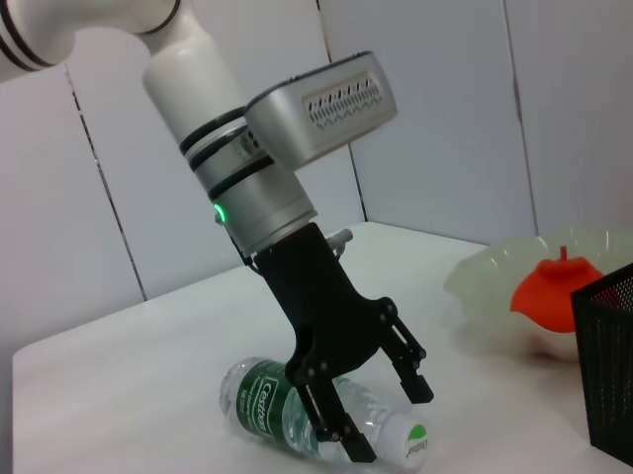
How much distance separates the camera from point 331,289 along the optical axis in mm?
366

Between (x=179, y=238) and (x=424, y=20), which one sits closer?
(x=424, y=20)

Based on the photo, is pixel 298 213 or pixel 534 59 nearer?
pixel 298 213

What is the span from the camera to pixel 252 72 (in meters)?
0.95

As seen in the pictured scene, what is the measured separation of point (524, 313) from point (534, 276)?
42 millimetres

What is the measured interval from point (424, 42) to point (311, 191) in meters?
0.34

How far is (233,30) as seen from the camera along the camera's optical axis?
0.93 meters

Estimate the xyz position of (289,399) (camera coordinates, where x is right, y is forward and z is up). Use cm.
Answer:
(-2.5, 43.7, -11.7)

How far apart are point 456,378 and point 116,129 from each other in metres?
0.62

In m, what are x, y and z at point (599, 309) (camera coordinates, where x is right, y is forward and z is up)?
(0.159, 0.347, -0.041)

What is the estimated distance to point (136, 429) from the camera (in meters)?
0.56

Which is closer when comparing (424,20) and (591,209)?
(591,209)

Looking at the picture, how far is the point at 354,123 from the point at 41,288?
2.293 ft

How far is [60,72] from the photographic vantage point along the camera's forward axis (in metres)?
0.84

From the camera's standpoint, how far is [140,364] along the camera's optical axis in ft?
2.28

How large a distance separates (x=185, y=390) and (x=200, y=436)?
0.327 feet

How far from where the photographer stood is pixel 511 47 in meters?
0.66

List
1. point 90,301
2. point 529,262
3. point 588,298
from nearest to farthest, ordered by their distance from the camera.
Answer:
1. point 588,298
2. point 529,262
3. point 90,301

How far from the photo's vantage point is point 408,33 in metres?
0.80

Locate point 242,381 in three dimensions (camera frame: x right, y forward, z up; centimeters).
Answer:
(-6.4, 47.7, -11.4)

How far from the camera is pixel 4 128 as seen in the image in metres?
0.82

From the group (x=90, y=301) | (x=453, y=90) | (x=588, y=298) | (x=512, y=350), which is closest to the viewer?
(x=588, y=298)

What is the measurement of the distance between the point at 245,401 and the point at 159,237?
20.64 inches
